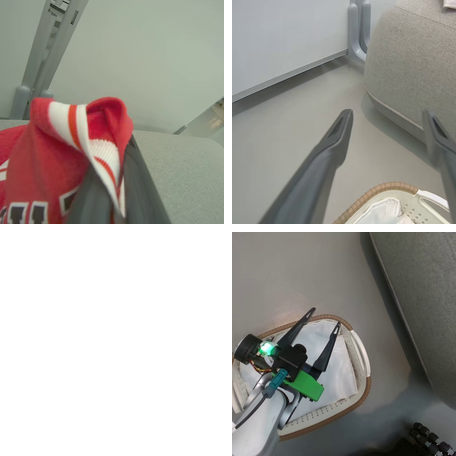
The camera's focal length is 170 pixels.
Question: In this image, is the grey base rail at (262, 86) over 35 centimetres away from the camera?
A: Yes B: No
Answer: A

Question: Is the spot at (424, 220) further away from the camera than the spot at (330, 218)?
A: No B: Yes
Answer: A

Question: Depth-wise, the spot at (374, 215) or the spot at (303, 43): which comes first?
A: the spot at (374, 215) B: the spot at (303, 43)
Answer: A

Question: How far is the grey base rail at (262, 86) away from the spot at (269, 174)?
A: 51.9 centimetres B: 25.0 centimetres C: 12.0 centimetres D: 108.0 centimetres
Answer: B

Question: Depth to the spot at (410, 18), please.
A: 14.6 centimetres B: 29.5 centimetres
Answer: B

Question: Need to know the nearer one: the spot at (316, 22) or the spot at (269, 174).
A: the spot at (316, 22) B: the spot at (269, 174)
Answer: B

